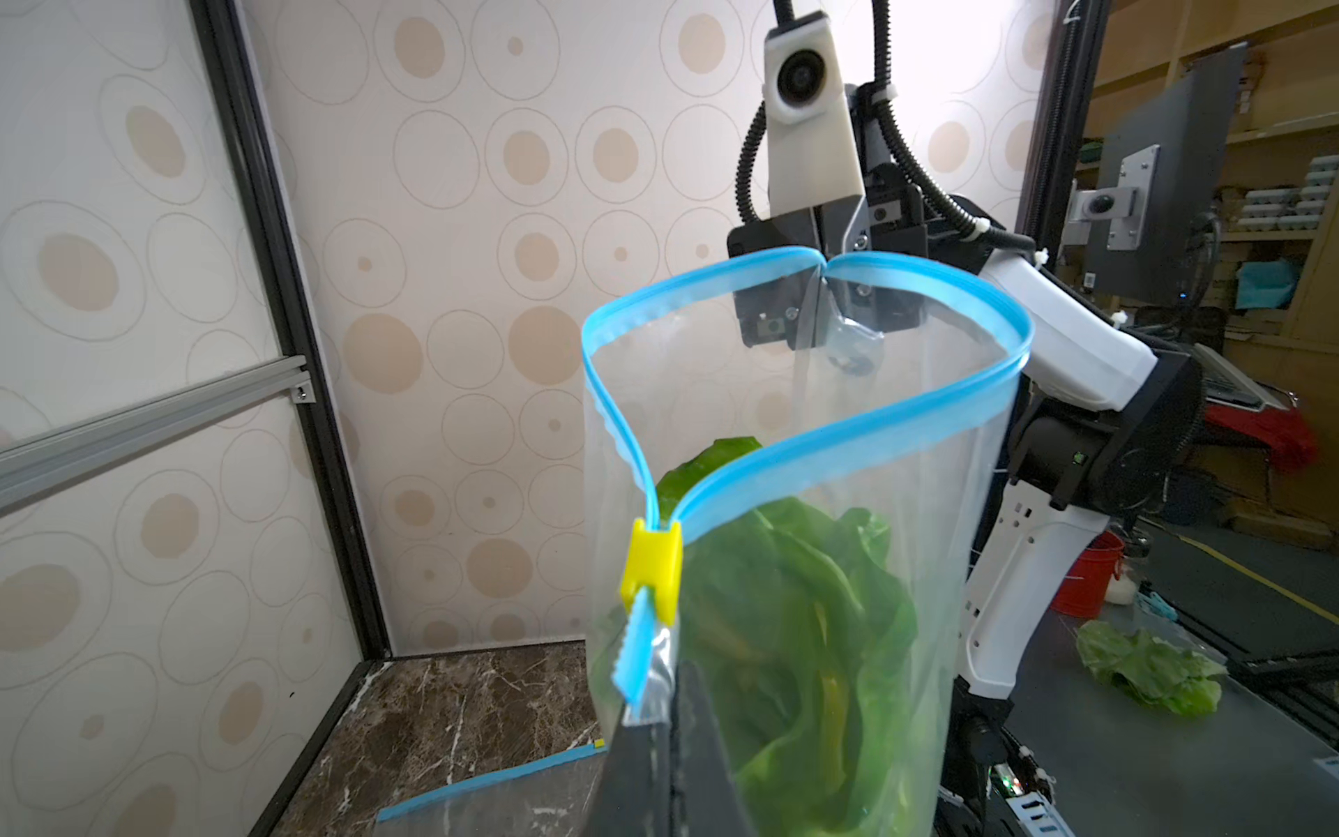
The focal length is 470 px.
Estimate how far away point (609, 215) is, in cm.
62.4
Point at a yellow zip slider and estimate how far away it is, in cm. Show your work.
Pixel: (653, 568)
Endpoints: (625, 568), (680, 574)
Span in the image = sqrt((680 - 625)^2 + (574 - 568)^2) = 55 px
Physical span ≈ 1.2 cm
Distance = focal length * physical span / span in the image = 470 * 1.2 / 55 = 10.3 cm
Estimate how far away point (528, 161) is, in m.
0.596
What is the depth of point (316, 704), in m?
0.643
